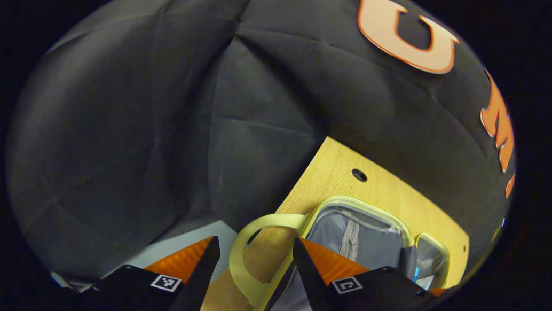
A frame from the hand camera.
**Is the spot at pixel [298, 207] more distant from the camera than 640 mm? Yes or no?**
No

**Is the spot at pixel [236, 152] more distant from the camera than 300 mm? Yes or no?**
Yes

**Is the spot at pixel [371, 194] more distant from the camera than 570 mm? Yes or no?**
No

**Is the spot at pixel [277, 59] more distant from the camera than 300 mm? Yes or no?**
Yes

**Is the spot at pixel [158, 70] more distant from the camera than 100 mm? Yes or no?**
Yes

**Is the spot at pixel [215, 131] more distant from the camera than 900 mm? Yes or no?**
No

